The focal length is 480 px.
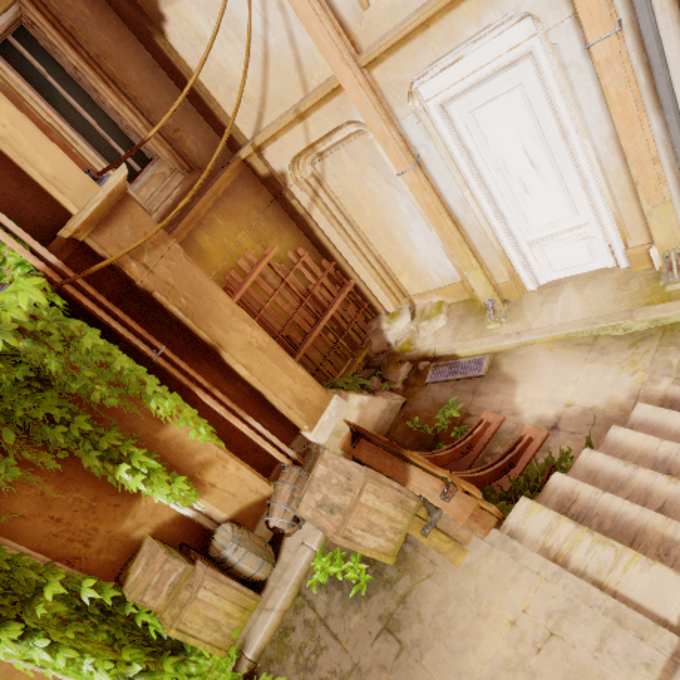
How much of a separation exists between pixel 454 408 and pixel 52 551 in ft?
19.9

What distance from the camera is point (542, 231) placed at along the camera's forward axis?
7.80 meters

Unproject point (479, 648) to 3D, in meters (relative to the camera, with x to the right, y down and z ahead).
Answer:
(1.26, 2.80, 4.25)

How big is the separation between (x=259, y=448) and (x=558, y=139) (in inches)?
225

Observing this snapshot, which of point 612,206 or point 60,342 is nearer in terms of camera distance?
point 60,342

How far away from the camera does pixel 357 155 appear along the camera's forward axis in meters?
7.88

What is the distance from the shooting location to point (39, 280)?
14.4ft

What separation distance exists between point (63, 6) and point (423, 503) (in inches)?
312

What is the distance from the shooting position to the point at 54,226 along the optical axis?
508cm

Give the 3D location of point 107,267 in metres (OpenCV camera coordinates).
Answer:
(-2.73, -0.84, 5.41)

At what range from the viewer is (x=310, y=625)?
535 centimetres

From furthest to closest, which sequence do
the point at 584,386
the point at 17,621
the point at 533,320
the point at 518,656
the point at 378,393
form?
the point at 378,393
the point at 533,320
the point at 584,386
the point at 17,621
the point at 518,656

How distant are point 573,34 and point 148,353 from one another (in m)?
5.82

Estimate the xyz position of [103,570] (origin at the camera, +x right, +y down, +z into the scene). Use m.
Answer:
(-2.90, 2.83, 5.34)

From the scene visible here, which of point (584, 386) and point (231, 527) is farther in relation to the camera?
point (584, 386)

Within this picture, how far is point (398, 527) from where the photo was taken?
5.31 meters

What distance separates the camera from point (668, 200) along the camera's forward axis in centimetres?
651

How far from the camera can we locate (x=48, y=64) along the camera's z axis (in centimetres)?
680

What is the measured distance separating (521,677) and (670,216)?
5.75m

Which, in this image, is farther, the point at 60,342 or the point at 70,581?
the point at 70,581

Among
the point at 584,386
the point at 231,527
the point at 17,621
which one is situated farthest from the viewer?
the point at 584,386

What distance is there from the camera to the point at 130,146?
755 centimetres

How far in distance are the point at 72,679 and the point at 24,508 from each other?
2.13 metres
